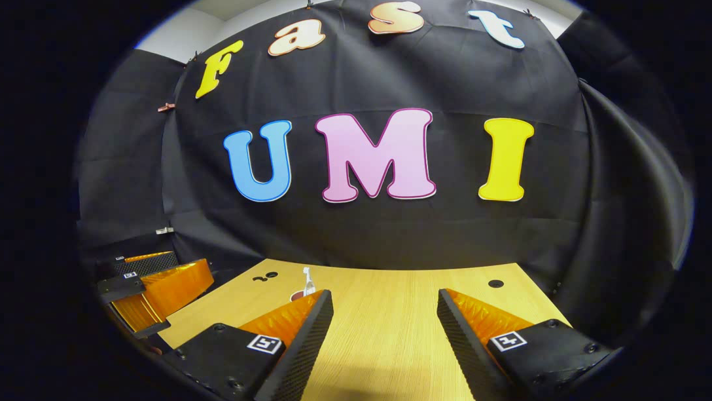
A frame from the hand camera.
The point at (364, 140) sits 62cm from the camera.
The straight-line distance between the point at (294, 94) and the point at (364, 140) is 33cm.
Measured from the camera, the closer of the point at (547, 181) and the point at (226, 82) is the point at (547, 181).
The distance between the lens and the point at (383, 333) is 42cm.
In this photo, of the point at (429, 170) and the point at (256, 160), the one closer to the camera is the point at (429, 170).
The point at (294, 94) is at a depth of 63cm.
